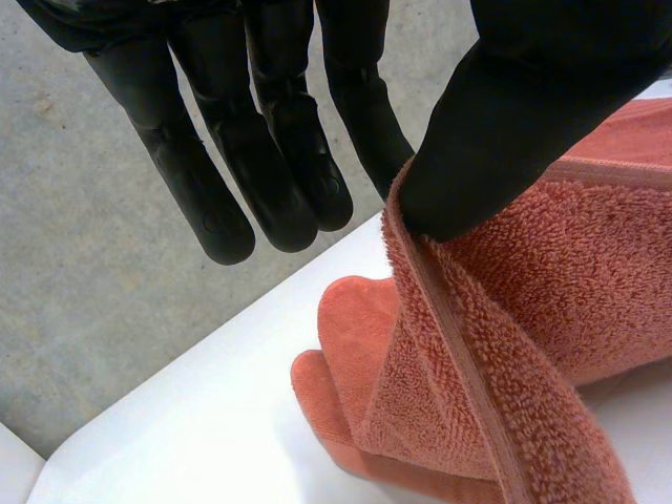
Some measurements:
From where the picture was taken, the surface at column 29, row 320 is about 59.8cm away.
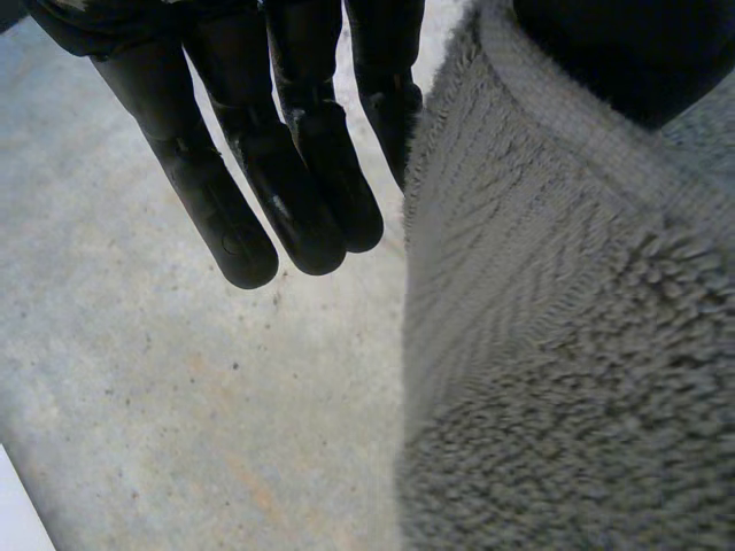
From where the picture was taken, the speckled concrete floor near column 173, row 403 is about 59.1cm away.
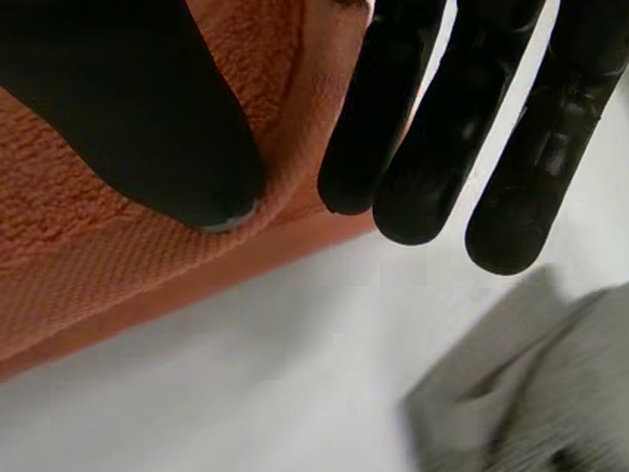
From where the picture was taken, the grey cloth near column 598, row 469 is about 20.9cm away.
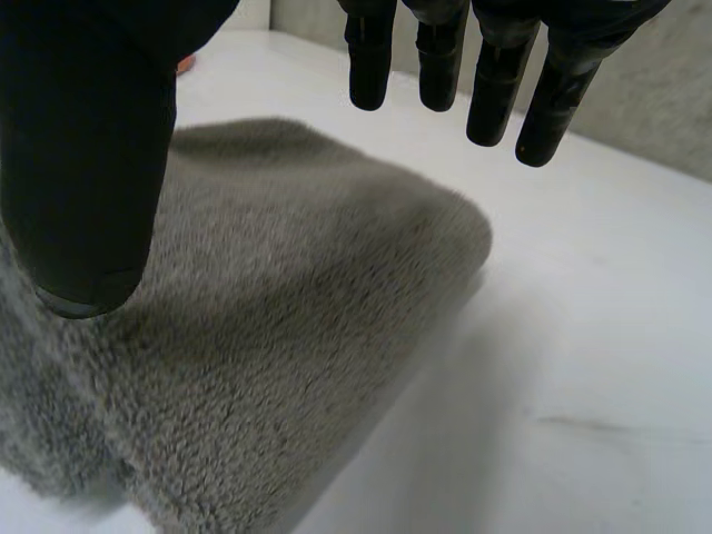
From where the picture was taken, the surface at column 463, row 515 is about 15.2cm away.
